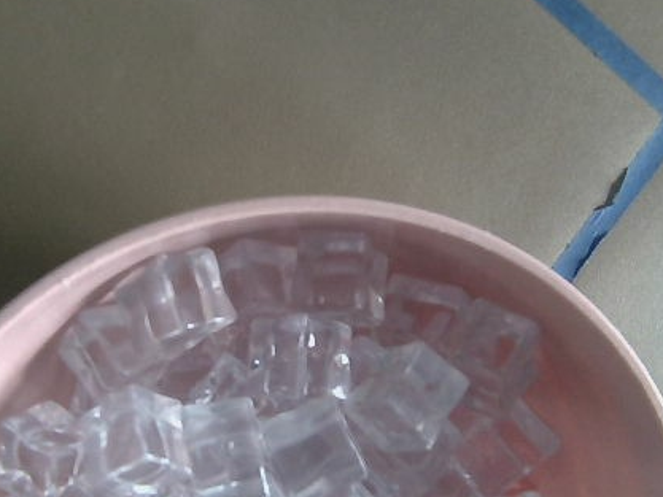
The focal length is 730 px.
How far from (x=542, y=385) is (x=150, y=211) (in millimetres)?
138

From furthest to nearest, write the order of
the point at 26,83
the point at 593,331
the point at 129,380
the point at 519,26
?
the point at 519,26, the point at 26,83, the point at 129,380, the point at 593,331

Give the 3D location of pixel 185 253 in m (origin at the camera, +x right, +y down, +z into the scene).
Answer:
(-0.039, 0.001, 0.192)

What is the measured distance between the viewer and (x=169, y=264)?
19.0cm

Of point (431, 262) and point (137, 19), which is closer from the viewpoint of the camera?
point (431, 262)

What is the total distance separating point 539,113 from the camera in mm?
273

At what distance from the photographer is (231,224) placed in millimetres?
165

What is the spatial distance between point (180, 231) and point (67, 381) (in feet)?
0.267

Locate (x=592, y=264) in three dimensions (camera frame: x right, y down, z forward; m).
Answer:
(0.098, 0.006, 0.283)

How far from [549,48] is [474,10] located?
3.1 centimetres

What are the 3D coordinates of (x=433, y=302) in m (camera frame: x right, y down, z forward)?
(0.029, 0.015, 0.209)

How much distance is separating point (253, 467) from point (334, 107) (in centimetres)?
12.7

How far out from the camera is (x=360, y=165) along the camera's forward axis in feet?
0.860

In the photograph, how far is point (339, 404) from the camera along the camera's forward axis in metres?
0.203

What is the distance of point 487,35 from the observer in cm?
26.6

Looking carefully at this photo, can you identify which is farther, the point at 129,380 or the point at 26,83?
the point at 26,83

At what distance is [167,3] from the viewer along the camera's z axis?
245 mm

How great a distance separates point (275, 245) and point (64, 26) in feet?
0.361

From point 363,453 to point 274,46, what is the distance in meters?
0.138

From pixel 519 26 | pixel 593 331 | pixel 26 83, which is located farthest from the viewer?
pixel 519 26

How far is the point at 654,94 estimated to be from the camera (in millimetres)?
281

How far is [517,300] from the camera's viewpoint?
0.194 meters
